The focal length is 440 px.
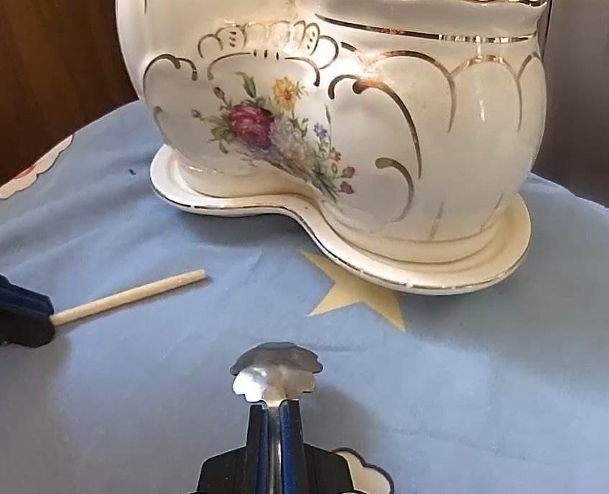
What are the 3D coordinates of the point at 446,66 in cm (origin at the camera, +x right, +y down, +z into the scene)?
(3.7, -4.8, 10.5)

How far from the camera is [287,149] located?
156 millimetres

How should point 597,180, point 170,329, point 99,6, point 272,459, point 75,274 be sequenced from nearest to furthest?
point 272,459
point 170,329
point 75,274
point 597,180
point 99,6

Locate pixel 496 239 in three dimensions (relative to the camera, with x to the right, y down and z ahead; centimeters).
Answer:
(7.4, -0.5, 16.0)

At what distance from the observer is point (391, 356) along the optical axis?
15.2cm

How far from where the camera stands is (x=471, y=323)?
0.522 feet

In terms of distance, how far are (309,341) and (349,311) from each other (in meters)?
0.021

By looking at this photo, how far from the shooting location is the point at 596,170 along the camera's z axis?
1.065 ft

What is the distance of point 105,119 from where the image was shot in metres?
0.295

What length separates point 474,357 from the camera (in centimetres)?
14.8

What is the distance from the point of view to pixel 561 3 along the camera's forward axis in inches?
10.26

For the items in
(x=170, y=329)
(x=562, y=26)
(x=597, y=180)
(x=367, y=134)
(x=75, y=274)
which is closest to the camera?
(x=367, y=134)

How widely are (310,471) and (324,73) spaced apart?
105 mm

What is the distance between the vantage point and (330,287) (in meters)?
0.177

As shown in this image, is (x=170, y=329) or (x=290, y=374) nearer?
(x=290, y=374)

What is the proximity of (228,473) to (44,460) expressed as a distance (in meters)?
0.085

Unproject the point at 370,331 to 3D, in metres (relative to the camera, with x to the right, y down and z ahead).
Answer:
(0.025, 0.031, 0.160)

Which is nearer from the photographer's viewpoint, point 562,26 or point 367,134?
point 367,134

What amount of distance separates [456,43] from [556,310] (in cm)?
11.6

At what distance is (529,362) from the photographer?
0.144 m

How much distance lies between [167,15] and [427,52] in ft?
0.287

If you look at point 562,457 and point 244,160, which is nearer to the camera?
point 562,457

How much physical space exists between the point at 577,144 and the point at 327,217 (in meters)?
0.287
